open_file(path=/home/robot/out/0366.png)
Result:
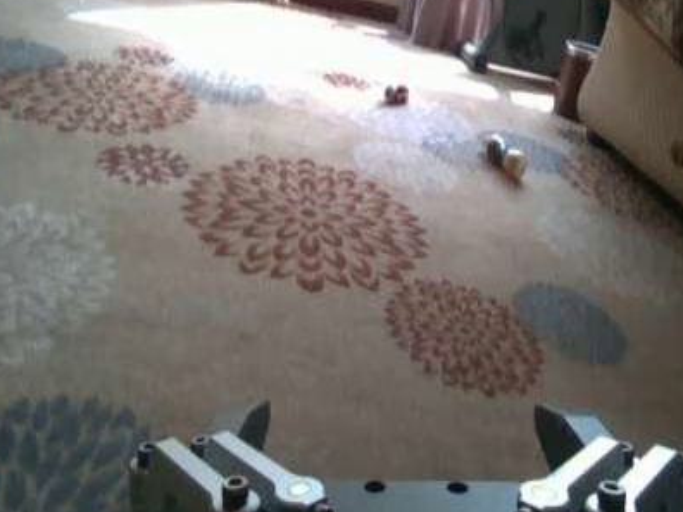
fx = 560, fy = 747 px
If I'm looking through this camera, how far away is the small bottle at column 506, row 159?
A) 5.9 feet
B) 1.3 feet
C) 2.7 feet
A
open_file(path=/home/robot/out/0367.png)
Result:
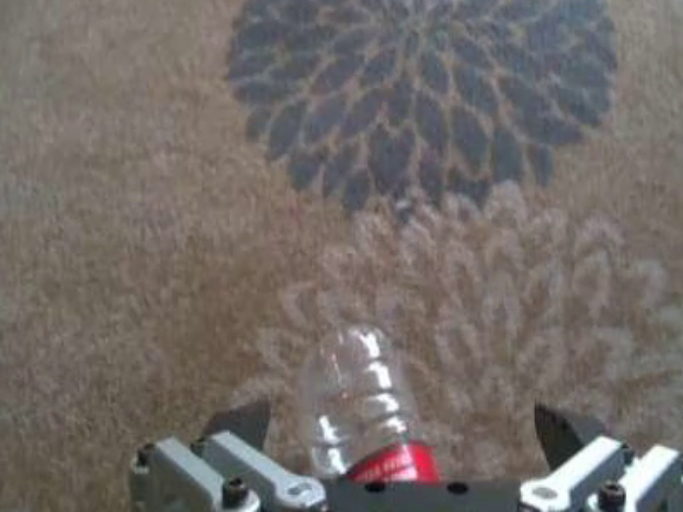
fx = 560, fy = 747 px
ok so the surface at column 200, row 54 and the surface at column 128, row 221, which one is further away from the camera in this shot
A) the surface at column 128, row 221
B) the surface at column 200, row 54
B
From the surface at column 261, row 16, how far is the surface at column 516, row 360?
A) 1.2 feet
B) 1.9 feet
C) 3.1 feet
A
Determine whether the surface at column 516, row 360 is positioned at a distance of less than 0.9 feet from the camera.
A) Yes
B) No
B
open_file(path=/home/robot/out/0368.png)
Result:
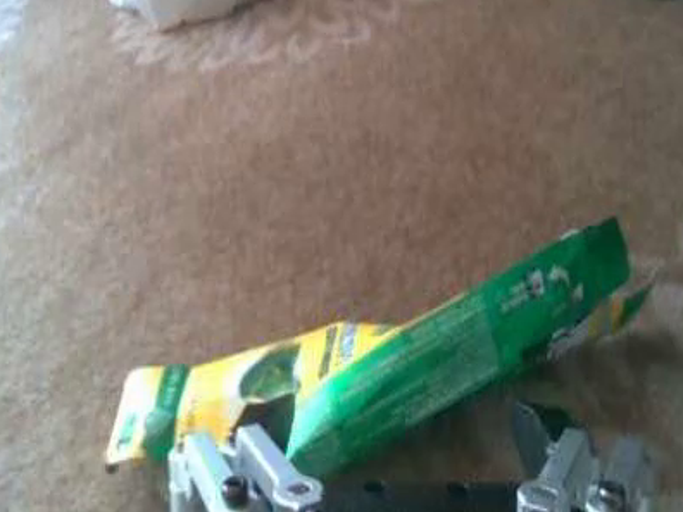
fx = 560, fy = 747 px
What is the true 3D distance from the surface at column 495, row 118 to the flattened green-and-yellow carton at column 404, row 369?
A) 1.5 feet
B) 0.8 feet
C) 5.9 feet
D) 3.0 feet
B
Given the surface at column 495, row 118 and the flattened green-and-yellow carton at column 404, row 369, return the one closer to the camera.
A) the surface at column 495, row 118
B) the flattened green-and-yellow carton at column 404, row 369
B
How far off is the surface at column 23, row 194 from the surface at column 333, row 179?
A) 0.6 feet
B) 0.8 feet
B
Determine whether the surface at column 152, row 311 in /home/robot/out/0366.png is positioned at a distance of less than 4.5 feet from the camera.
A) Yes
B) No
A
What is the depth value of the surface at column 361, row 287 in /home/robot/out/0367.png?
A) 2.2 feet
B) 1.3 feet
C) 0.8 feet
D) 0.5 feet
B
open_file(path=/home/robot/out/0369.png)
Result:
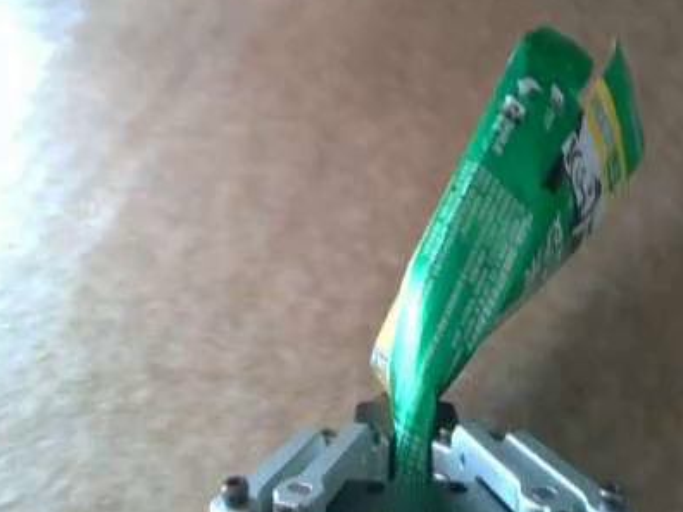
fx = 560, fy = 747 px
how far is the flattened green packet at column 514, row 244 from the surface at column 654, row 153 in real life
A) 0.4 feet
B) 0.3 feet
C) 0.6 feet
A
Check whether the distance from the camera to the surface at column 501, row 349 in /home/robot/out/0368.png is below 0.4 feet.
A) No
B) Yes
A
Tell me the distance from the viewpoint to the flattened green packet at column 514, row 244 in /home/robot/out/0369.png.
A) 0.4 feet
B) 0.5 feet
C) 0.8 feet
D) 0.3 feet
B
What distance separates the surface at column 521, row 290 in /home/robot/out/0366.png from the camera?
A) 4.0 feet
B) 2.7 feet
A
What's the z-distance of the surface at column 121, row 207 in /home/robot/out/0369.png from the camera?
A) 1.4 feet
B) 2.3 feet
A
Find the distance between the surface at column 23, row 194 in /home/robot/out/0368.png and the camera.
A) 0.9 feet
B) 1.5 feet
B
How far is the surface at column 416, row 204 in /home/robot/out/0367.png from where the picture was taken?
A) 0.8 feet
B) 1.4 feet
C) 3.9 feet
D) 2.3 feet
B
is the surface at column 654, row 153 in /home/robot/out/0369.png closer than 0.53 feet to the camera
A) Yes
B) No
B
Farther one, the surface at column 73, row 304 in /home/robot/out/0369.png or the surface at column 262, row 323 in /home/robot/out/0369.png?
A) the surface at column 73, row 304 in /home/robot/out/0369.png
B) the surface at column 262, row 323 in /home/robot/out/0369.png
A
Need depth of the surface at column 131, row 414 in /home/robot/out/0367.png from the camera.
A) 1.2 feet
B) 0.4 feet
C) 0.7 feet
A
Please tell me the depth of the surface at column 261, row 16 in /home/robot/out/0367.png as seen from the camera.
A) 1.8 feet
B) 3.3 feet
A
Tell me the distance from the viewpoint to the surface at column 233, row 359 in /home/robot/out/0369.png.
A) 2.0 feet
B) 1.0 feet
B
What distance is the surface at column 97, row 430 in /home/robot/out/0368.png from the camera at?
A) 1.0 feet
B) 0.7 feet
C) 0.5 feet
A
